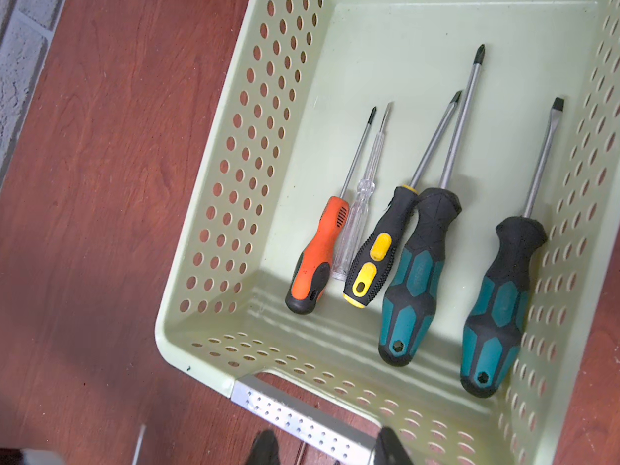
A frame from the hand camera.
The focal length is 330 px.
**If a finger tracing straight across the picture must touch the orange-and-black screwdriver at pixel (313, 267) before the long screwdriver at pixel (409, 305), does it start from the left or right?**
left

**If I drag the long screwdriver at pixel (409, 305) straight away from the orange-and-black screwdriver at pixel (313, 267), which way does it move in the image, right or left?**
right

